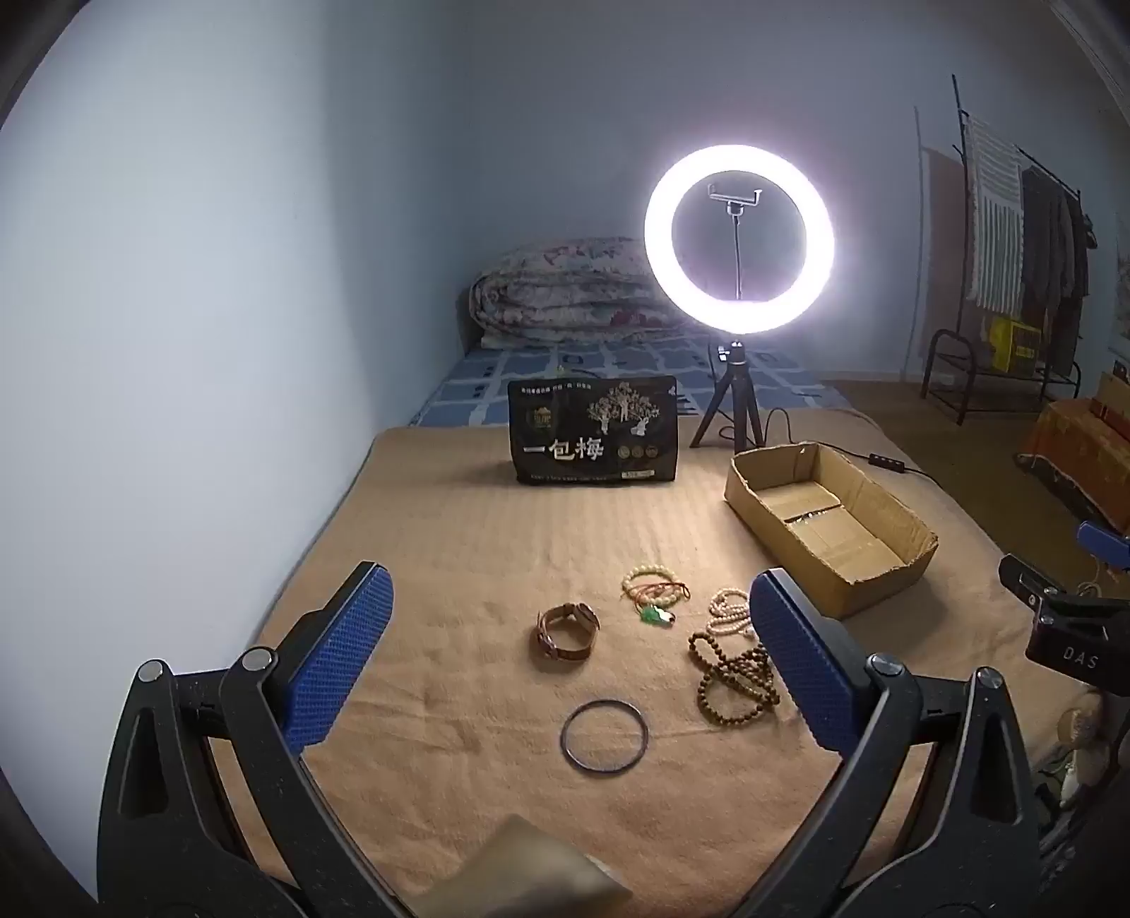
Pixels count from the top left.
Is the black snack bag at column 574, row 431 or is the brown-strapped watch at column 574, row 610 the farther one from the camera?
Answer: the black snack bag
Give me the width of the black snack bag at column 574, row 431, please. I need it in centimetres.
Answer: 15 centimeters
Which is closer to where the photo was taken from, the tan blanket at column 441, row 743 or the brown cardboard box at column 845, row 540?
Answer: the tan blanket
